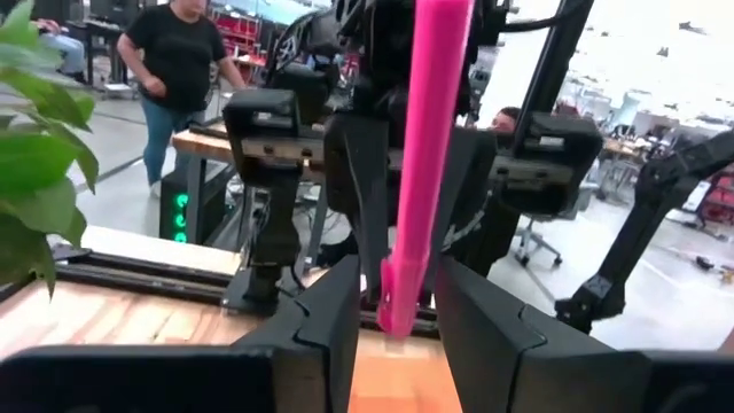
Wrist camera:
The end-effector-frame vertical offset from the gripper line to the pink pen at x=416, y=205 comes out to 1 inch up.
